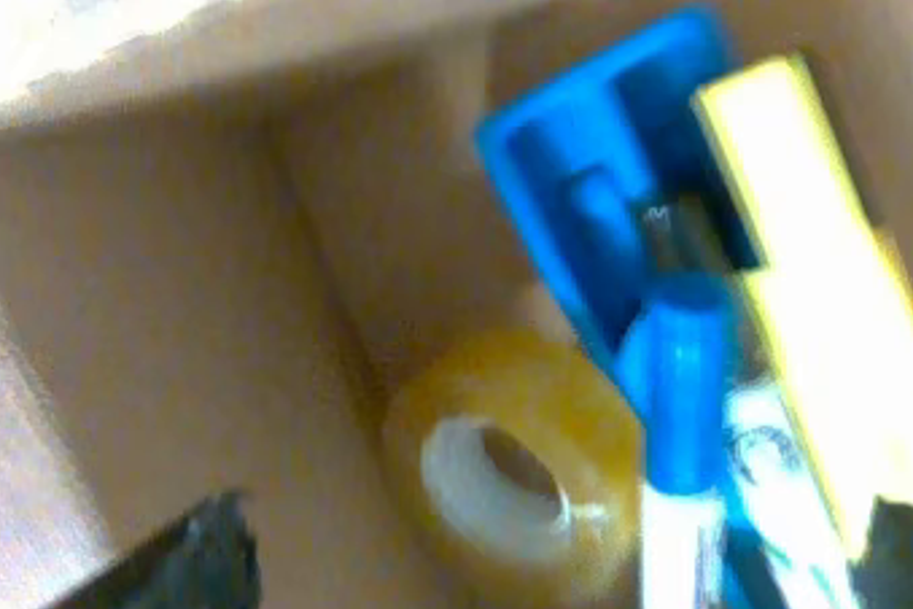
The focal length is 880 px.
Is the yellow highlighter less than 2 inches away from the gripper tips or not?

No.

